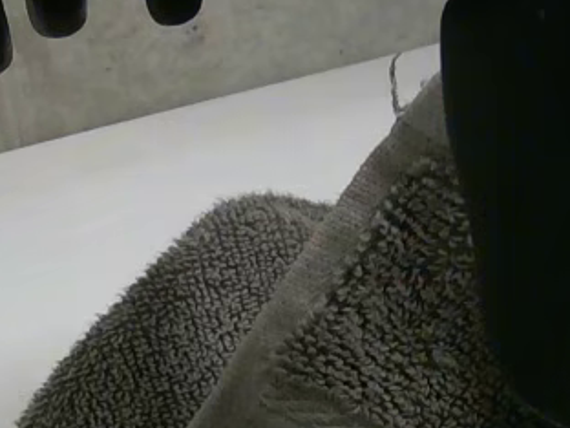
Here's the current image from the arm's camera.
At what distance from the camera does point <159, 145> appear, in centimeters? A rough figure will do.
67 cm
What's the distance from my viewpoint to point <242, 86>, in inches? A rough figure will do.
32 in
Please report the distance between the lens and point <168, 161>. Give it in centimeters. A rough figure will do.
62 cm
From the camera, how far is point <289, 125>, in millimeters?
689 mm
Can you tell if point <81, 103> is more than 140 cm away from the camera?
No
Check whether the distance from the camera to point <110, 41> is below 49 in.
Yes
